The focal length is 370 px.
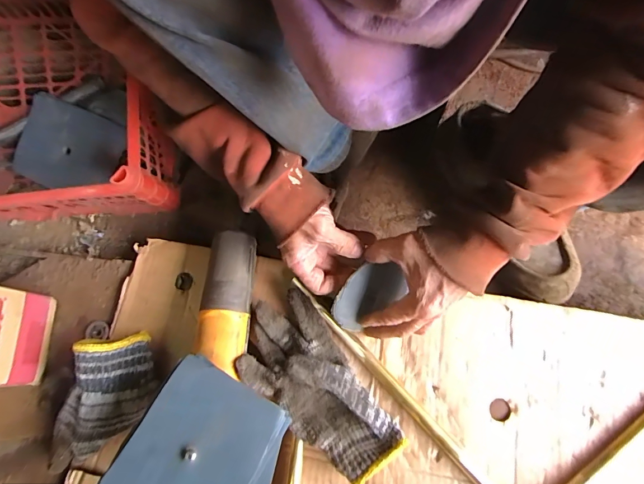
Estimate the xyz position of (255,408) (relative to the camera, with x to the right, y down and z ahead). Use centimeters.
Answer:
(-6.4, 16.0, 34.8)

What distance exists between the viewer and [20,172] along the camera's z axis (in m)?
0.531

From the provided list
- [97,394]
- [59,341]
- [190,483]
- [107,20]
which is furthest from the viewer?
[59,341]

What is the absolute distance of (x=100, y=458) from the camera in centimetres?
41.0

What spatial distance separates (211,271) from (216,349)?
3.60 inches

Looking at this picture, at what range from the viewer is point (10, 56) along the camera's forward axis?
1.792 feet

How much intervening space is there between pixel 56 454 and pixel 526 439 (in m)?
0.518

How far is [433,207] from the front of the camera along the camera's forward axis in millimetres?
532

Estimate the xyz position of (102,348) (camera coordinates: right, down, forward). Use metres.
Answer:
(-0.242, 0.117, 0.398)

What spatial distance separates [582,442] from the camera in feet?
1.344

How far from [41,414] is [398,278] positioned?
45.2 centimetres

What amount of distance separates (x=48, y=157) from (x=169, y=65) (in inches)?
13.09

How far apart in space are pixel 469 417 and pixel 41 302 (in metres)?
0.530

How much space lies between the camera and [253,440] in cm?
33.7

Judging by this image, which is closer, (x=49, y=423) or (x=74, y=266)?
(x=49, y=423)

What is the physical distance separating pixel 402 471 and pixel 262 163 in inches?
14.56

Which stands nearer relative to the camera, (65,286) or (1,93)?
(65,286)

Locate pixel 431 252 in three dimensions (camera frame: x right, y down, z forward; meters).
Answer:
(0.101, 0.010, 0.339)

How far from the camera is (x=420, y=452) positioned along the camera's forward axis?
1.349 ft

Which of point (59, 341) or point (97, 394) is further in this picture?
point (59, 341)

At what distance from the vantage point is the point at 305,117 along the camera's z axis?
0.336 metres

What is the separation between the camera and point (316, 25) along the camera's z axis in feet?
0.572

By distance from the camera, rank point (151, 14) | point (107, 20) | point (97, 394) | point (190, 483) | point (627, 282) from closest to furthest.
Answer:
point (151, 14)
point (107, 20)
point (190, 483)
point (97, 394)
point (627, 282)
